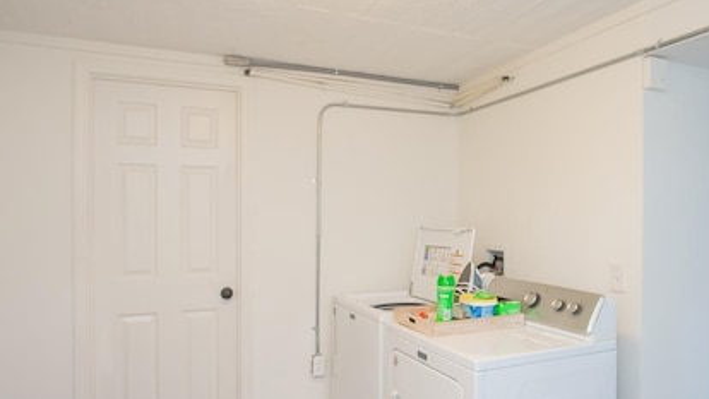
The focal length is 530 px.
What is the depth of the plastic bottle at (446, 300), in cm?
212.1
